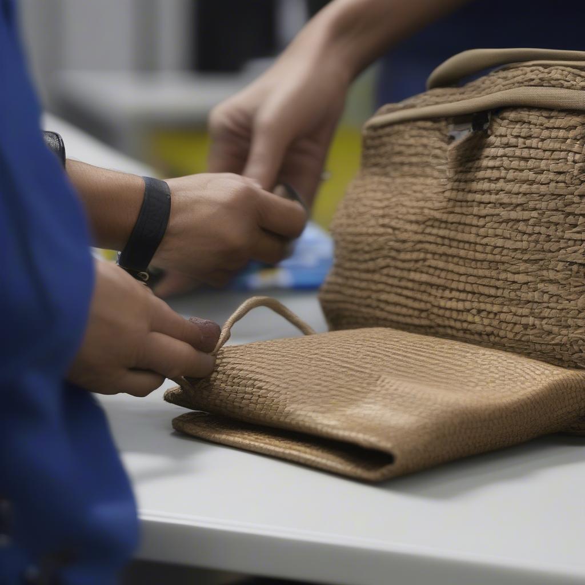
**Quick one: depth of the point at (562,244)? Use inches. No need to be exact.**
30 in

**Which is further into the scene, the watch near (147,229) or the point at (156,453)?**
the watch near (147,229)

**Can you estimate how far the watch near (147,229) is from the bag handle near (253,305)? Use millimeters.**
96 mm

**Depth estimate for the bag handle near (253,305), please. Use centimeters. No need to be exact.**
80 cm

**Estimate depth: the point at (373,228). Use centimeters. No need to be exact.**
87 cm

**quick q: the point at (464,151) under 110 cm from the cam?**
yes

